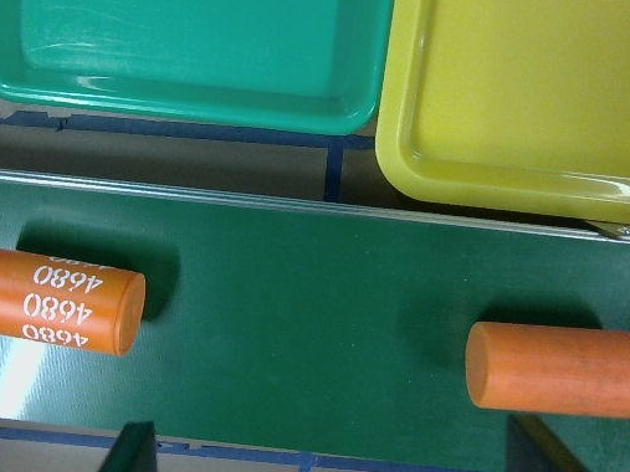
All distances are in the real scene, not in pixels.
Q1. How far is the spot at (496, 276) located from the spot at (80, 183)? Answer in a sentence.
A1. From the spot at (496, 276) to the spot at (80, 183) it is 23.5 centimetres.

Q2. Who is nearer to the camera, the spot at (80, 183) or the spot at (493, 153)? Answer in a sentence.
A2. Comparing how far the spot at (80, 183) and the spot at (493, 153) are from the camera, the nearer is the spot at (80, 183).

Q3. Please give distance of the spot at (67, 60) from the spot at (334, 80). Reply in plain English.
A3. Straight-line distance, the spot at (67, 60) to the spot at (334, 80): 17.0 centimetres.

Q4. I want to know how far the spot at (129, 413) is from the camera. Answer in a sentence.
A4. Looking through the camera, the spot at (129, 413) is about 34.4 centimetres away.

